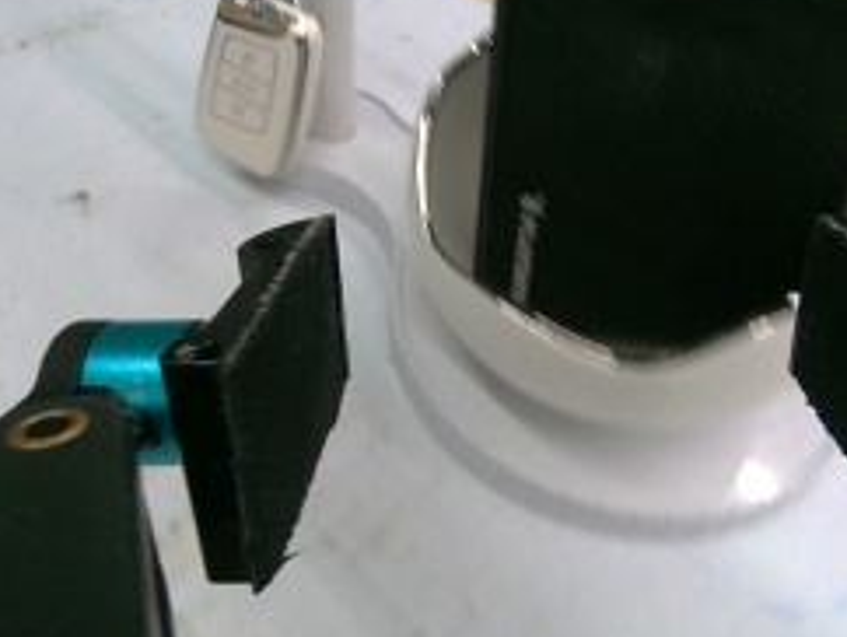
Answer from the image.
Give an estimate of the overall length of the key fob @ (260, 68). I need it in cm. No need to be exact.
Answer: I'd say 6 cm.
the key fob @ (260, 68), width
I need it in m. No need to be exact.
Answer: Around 0.04 m, I'd say.
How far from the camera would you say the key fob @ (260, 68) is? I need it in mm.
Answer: Depth: 261 mm.
